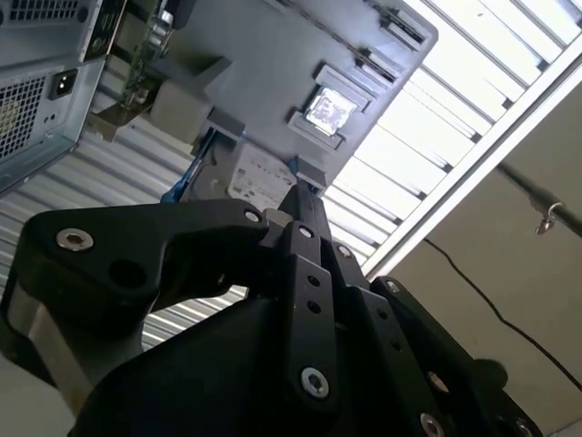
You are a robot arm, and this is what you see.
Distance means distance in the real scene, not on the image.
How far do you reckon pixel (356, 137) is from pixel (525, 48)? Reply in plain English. 16.6 cm or so.
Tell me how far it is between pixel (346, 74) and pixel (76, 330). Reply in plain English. roughly 30.7 cm
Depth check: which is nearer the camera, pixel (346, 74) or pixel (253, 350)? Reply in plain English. Pixel (253, 350) is closer.
